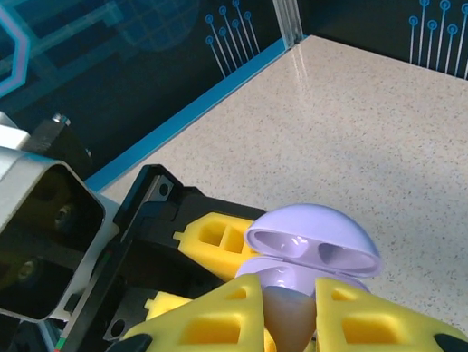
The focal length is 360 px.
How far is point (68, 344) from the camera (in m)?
0.133
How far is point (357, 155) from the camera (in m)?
0.570
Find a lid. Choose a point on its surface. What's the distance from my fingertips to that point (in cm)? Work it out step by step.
Where the fingertips would meet: pixel (290, 296), depth ≈ 9.3 cm
Lid: pixel (311, 235), depth ≈ 11.4 cm
Forward = object depth - fingertip depth = 11.4 - 9.3 = 2.1 cm
Right of the fingertips ≈ 0.7 cm
Down from the fingertips ≈ -1.2 cm
Distance = √(forward² + right² + down²) = √(2.1² + 0.7² + (-1.2)²) = 2.5 cm
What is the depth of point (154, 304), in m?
0.131
